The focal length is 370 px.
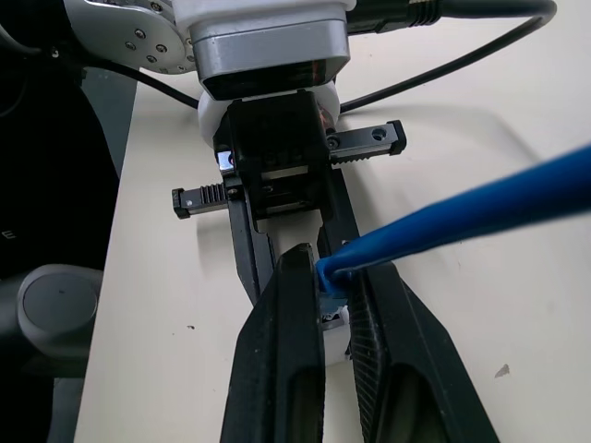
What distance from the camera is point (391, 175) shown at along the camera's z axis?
20.2 cm

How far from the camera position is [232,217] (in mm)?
141

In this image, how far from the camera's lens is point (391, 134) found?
0.15 m

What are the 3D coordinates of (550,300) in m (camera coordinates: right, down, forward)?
(0.113, 0.034, 0.157)

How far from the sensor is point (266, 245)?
0.450 ft

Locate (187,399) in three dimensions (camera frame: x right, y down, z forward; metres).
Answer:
(-0.042, 0.072, 0.146)

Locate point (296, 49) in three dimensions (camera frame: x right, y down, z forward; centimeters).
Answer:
(0.1, -4.1, 8.7)

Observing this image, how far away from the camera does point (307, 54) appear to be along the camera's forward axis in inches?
3.45

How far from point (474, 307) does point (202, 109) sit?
0.14 m

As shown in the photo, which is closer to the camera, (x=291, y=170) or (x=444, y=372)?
(x=444, y=372)

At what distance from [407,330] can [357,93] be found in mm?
203

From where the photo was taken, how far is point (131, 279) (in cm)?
18.0

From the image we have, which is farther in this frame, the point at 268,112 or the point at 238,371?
the point at 268,112

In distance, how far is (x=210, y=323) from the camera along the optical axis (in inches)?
6.41

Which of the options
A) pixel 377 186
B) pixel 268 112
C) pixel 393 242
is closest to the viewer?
pixel 393 242

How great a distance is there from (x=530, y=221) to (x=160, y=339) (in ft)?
0.52

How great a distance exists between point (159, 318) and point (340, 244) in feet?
0.30

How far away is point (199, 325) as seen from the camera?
0.534 ft

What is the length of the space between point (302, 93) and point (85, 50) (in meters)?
0.15

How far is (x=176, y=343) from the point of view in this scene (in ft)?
0.52

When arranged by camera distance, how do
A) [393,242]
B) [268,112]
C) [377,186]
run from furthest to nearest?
1. [377,186]
2. [268,112]
3. [393,242]

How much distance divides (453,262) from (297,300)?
12.6 cm

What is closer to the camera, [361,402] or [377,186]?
[361,402]
